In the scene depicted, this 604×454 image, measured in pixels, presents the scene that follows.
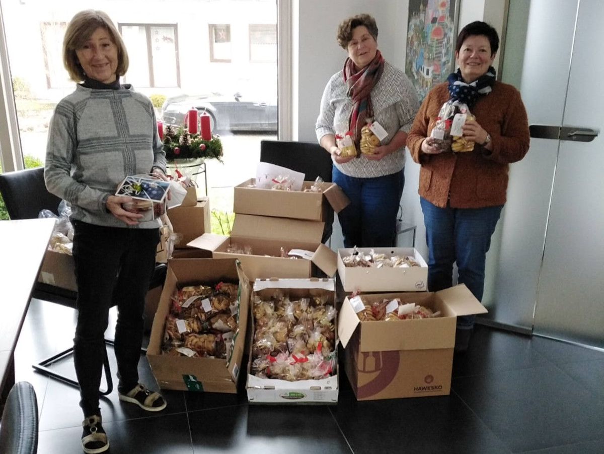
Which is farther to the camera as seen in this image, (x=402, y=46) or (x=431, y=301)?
(x=402, y=46)

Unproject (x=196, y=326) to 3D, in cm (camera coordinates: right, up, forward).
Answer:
(-45, -43, 217)

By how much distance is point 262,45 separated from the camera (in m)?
3.27

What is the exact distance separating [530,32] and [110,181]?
1992 millimetres

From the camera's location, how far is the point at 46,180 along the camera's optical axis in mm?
1535

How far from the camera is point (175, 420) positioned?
1.93m

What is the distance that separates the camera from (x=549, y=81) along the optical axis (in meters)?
2.32

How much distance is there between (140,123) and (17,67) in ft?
6.42

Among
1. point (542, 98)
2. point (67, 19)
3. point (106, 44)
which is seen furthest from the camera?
point (67, 19)

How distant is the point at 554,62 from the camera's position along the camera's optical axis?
229 cm

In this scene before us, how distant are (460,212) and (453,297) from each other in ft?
1.21

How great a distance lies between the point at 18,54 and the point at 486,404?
10.4 ft

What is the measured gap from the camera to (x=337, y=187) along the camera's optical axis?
2.50 meters

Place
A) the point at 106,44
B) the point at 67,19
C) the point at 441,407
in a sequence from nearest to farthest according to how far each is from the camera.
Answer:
the point at 106,44 < the point at 441,407 < the point at 67,19

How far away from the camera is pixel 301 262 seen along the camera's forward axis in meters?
2.32

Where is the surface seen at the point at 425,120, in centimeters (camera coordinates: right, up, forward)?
(54, 47, 222)

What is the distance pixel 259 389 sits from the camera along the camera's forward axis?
6.42ft

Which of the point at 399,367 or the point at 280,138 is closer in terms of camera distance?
the point at 399,367

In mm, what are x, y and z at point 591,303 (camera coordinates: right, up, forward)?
(1393, -368, 2430)

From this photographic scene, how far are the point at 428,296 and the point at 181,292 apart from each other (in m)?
1.09

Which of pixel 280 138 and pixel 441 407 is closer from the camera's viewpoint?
pixel 441 407

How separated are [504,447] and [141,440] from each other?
1.30 meters

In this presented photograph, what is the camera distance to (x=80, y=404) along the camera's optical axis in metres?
1.77
